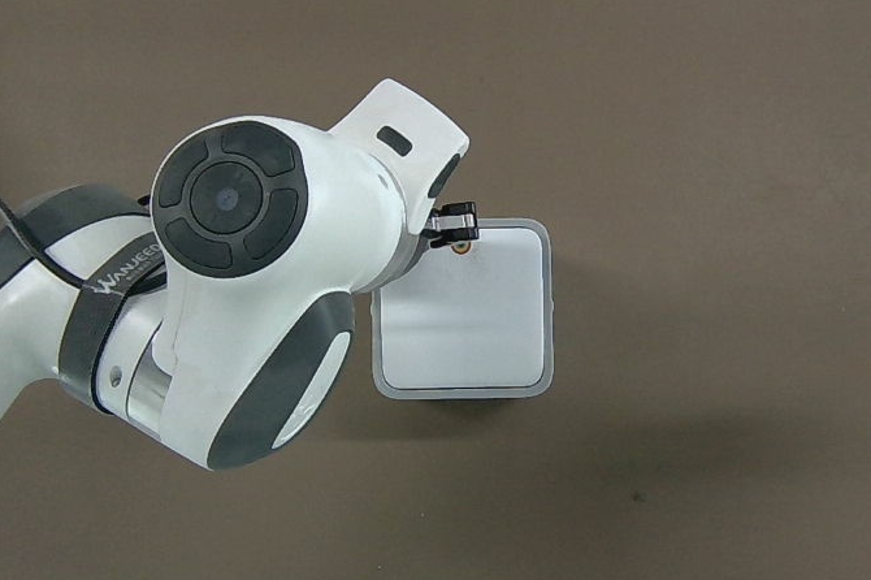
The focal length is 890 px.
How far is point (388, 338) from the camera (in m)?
0.730
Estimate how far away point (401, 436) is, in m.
0.842
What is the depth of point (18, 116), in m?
0.877
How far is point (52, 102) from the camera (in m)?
0.877
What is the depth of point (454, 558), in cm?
83.4
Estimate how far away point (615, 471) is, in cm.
84.1
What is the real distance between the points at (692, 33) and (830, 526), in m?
0.492
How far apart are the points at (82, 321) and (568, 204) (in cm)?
53.2
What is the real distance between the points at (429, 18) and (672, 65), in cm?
24.6
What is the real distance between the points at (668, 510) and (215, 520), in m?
0.427
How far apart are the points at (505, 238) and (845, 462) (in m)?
0.401
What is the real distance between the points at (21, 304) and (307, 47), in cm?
51.8
